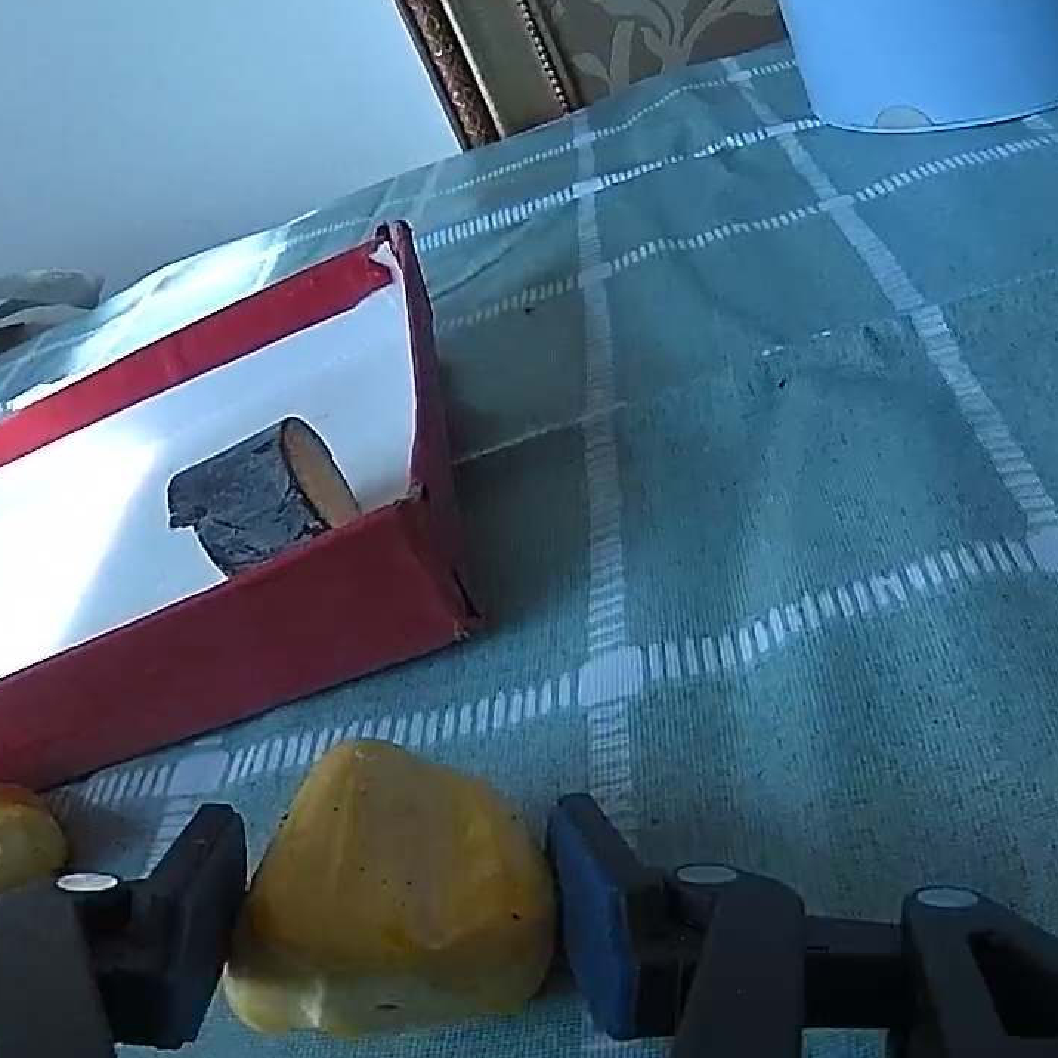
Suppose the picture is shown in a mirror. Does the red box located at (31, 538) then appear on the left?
no
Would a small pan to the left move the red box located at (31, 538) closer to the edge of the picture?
no
